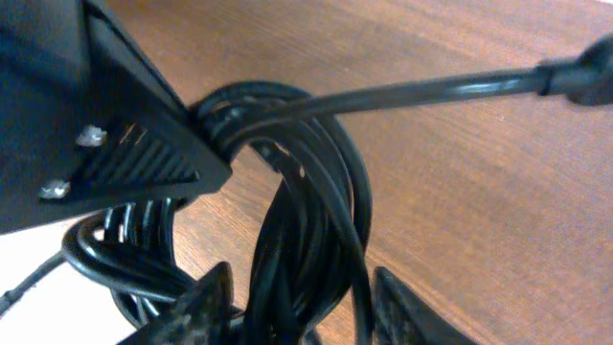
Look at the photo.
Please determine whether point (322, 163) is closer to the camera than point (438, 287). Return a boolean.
true
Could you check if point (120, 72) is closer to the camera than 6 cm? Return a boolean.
false
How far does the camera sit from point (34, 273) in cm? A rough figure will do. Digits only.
29
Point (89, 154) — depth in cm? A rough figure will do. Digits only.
9
